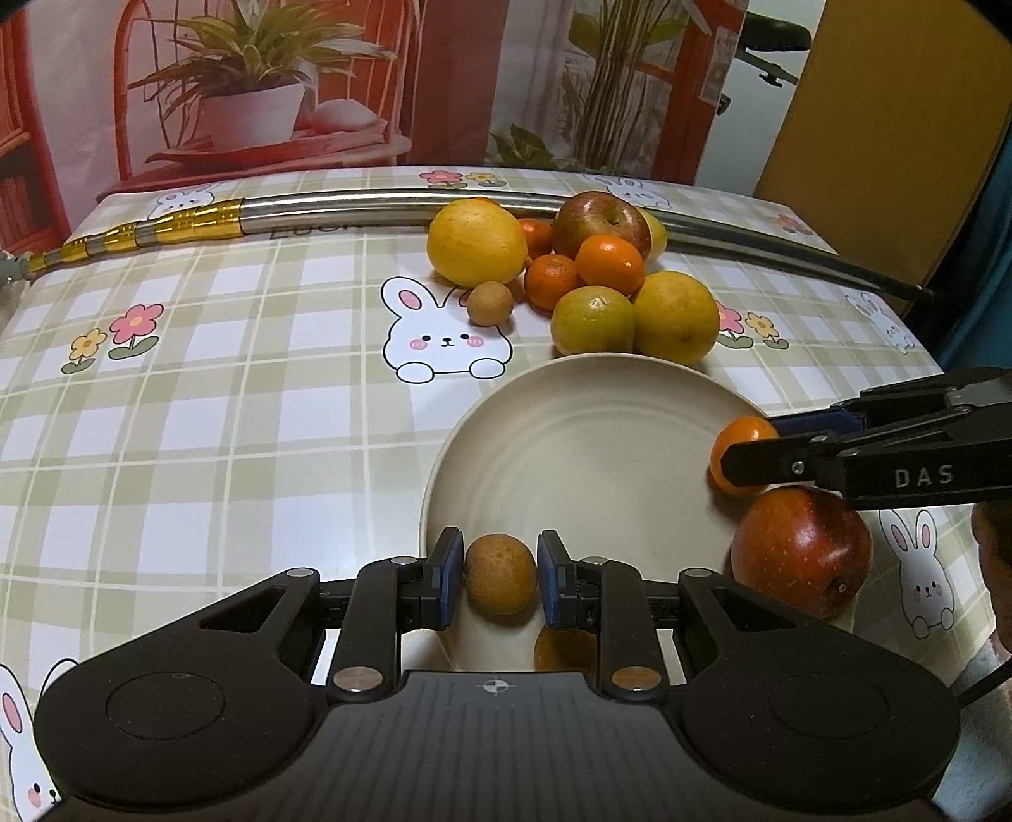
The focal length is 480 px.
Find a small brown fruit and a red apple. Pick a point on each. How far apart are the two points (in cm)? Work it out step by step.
Small brown fruit: pixel (500, 572), depth ≈ 14.8 cm
Red apple: pixel (799, 546), depth ≈ 14.2 cm
Gap across the image ≈ 10.8 cm
Depth gap = 14.8 - 14.2 = 0.6 cm
Straight-line distance = √(gap across the image² + depth gap²) = √(10.8² + 0.6²) = 10.8 cm
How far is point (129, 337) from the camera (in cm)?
23.0
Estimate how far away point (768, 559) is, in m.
0.148
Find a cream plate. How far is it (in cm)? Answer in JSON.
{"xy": [592, 446], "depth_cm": 22.0}
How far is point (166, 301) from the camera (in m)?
0.254
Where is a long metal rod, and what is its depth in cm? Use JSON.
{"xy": [377, 207], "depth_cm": 31.6}
